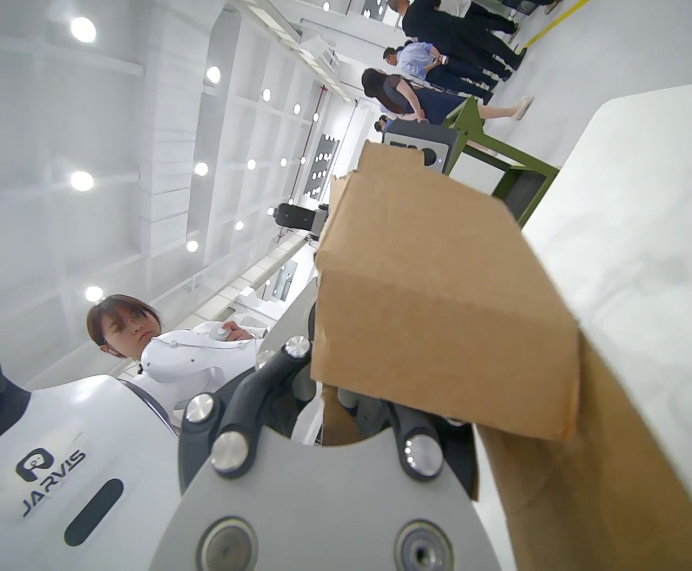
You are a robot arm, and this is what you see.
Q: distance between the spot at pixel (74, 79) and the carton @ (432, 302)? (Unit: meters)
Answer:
My estimate is 4.253 m.
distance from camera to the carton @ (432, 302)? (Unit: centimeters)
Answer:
I'd say 6.8 cm.
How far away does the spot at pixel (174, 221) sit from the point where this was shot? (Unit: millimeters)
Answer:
About 4156 mm from the camera.
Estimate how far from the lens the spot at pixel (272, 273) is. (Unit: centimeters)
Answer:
About 625.6 cm.
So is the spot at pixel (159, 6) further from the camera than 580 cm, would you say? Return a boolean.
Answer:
false
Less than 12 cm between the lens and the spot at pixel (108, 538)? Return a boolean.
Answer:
false
